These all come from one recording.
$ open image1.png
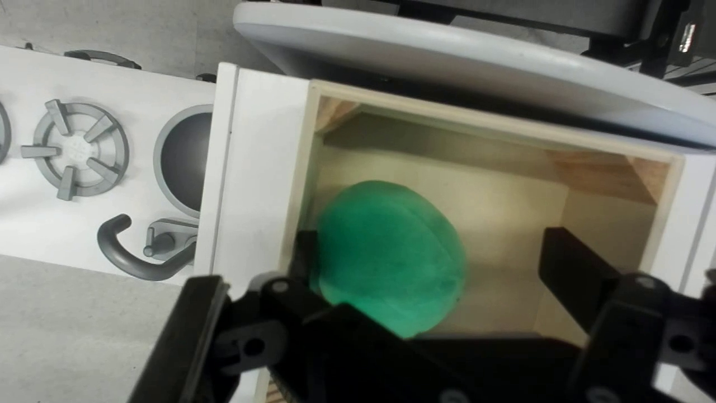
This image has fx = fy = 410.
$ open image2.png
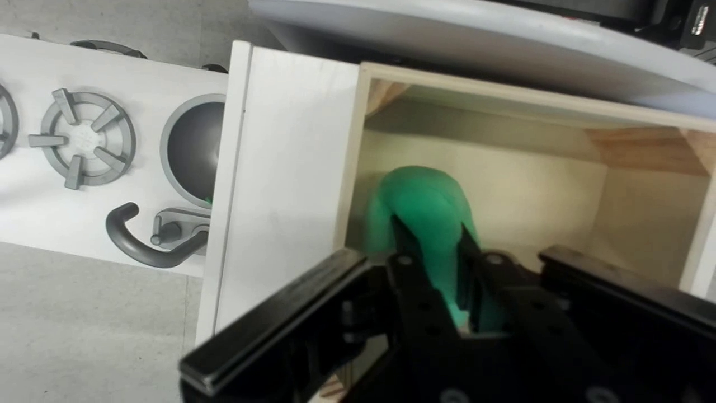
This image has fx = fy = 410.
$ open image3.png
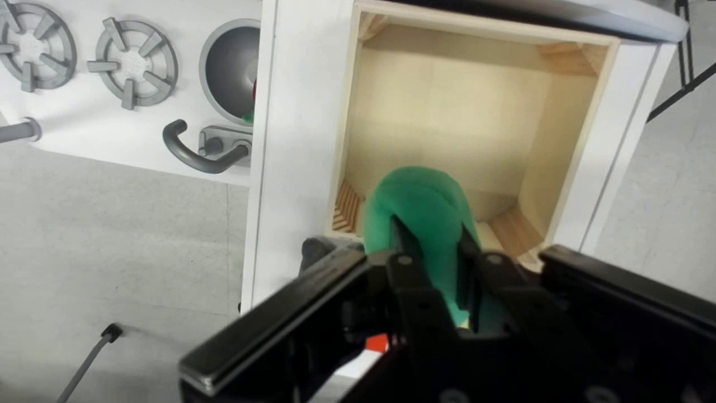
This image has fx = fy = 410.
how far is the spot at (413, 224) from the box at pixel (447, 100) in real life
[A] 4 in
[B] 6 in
B

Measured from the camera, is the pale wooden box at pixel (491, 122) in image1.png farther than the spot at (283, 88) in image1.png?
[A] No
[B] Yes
A

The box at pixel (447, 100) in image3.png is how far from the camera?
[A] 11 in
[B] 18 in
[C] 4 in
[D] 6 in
A

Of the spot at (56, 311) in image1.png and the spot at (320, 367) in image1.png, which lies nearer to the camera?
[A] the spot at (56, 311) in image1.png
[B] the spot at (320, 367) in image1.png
B

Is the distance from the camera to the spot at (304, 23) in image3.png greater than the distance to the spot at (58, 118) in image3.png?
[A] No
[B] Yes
A

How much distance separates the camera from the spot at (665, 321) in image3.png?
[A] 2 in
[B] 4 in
B

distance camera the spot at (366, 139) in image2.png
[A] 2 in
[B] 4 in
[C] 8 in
C

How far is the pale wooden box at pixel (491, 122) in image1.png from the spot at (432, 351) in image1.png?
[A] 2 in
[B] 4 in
B

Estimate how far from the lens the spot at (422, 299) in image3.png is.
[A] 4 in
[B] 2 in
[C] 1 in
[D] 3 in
A

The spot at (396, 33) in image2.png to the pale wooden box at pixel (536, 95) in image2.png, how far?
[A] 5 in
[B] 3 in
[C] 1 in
B

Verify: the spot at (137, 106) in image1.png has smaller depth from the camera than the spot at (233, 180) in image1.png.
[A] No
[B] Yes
A

